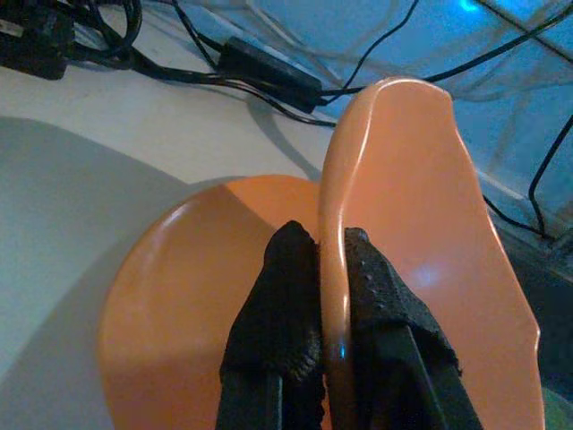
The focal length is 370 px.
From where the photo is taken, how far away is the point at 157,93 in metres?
0.296

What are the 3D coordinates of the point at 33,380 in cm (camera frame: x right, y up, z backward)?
(-8.7, -5.7, -12.4)

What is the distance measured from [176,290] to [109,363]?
4.1 cm

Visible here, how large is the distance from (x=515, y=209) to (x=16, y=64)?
1.973 ft

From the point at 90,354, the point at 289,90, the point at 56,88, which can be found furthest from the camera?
the point at 289,90

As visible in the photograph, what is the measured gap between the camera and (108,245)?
0.562 ft

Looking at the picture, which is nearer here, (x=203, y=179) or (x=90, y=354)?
(x=90, y=354)

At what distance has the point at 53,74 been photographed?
0.241 metres

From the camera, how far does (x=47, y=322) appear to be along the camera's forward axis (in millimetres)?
137

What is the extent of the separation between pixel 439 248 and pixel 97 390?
0.149 metres

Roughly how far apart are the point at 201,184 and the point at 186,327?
0.109 metres

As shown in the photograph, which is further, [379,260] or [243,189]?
[243,189]

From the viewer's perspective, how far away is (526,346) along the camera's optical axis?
168 mm

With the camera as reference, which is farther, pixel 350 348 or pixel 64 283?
pixel 64 283

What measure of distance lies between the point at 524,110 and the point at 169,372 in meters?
0.509

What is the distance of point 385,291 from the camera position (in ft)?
0.214

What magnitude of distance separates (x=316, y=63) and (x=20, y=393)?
43.5 cm

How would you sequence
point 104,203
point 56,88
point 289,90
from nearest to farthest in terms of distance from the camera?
1. point 104,203
2. point 56,88
3. point 289,90

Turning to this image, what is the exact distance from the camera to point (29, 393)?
0.397 ft

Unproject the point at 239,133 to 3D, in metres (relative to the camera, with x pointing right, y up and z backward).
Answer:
(-0.043, 0.071, -0.320)

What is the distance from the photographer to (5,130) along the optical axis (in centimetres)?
19.4

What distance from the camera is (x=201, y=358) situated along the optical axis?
150 mm

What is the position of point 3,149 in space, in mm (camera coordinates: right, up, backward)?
(-146, 34, -185)
